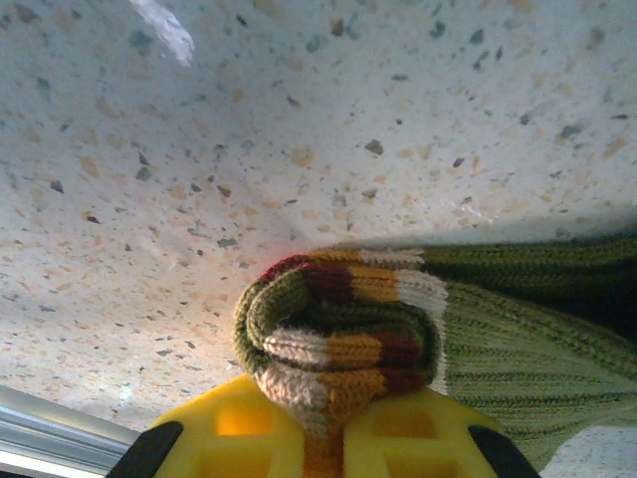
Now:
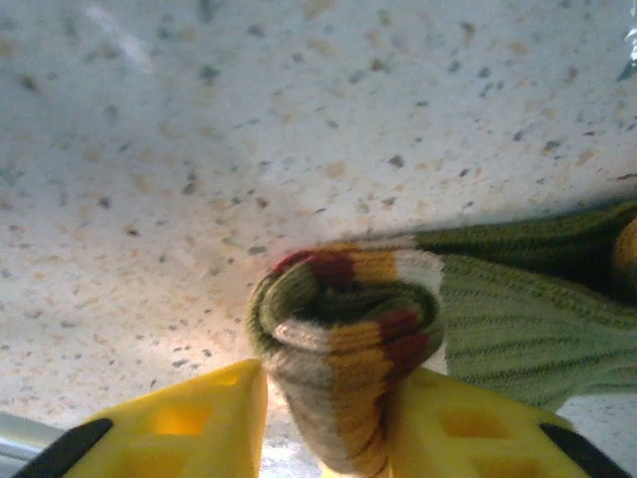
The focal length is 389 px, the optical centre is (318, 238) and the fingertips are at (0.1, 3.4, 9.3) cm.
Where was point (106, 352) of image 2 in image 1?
[89, 337]
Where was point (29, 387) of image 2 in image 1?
[23, 366]
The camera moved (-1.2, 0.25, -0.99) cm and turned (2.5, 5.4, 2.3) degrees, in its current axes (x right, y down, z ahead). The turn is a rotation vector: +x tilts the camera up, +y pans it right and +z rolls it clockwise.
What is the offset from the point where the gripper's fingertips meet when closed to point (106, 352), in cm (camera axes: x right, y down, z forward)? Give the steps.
Match in image 1: (89, 337)
Lens distortion: small
Without the rotation = (89, 337) rotated by (-2.5, -5.4, -2.3) degrees = (38, 373)
Disparity in x = 38 - 106 = -68 px
Pixels from centre = 38 - 318 = -280 px
Depth = (focal length * move right - pixels from centre * move ahead) / disparity = (389 * (-1.2) - (-280) * (-0.99)) / (-68) = (-466.8 - 277.2) / (-68) = -744 / (-68) = 10.9 cm
Right of the camera = (x - centre x) * depth / focal length = (106 - 318) * 10.9 / 389 = -5.9 cm
Down from the camera = (y - centre y) * depth / focal length = (352 - 238) * 10.9 / 389 = 3.2 cm
From the fingertips = (right, down, depth) - fingertips = (-5.9, 3.2, 10.9) - (0.1, 3.4, 9.3) = (-6.0, -0.2, 1.6) cm
Between the fingers? no
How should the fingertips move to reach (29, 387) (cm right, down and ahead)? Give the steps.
Match in image 1: (23, 366)
Lens distortion: small
Without the rotation = (23, 366) rotated by (-2.5, -5.4, -2.3) degrees = (-39, 410)
Disparity in x = -39 - 29 = -68 px
Pixels from centre = -39 - 318 = -357 px
Depth = (focal length * move right - pixels from centre * move ahead) / disparity = (389 * (-1.2) - (-357) * (-0.99)) / (-68) = (-466.8 - 353.43) / (-68) = -820.23 / (-68) = 12.1 cm
Right of the camera = (x - centre x) * depth / focal length = (29 - 318) * 12.1 / 389 = -9.0 cm
Down from the camera = (y - centre y) * depth / focal length = (387 - 238) * 12.1 / 389 = 4.6 cm
From the fingertips = (right, down, depth) - fingertips = (-9.0, 4.6, 12.1) - (0.1, 3.4, 9.3) = (-9.1, 1.2, 2.8) cm
Between the fingers? no
